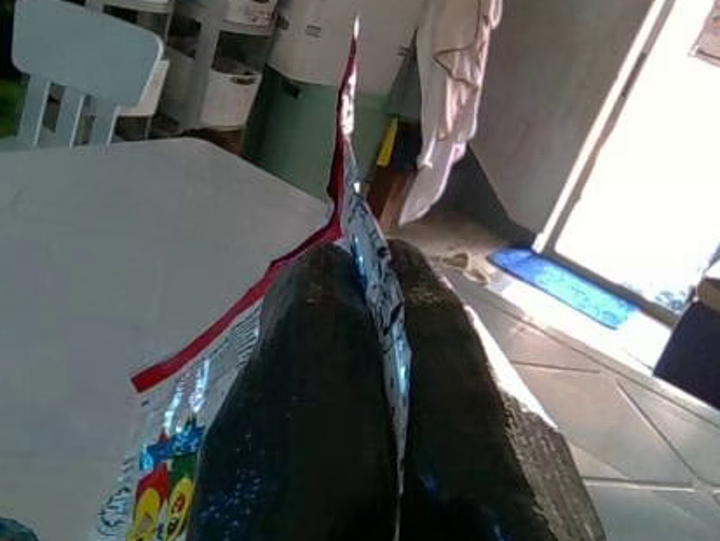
Q: What's the 3D distance the spot at pixel (32, 493) to the spot at pixel (604, 384)? Answer in centimeters.
A: 42.0 centimetres
Q: Depth-wise, which is further back, the spot at pixel (32, 493) or the spot at pixel (21, 332)?
A: The spot at pixel (21, 332)
Q: Looking at this photo, what's the depth of the spot at pixel (95, 308)? Answer in centimeters.
A: 39.7 centimetres
Q: Give me the range from the camera to the spot at pixel (194, 383). Answer in centimeters.
A: 15.0 centimetres
